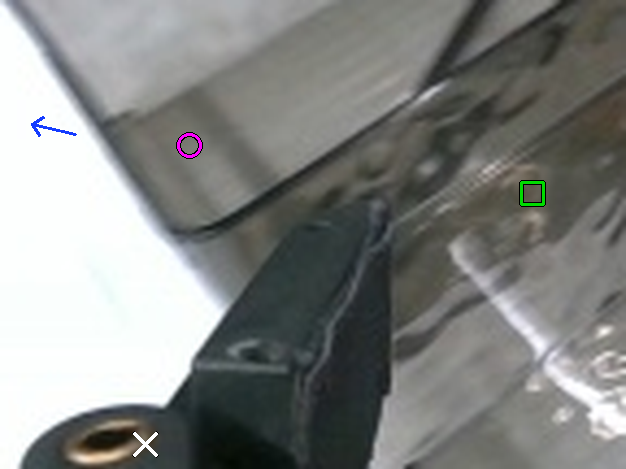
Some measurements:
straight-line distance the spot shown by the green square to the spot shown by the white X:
6 in.
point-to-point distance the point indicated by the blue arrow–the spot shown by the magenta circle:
3 in.
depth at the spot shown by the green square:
8 in.
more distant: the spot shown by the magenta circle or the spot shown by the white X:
The spot shown by the magenta circle.
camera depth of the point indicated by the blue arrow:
15 in.
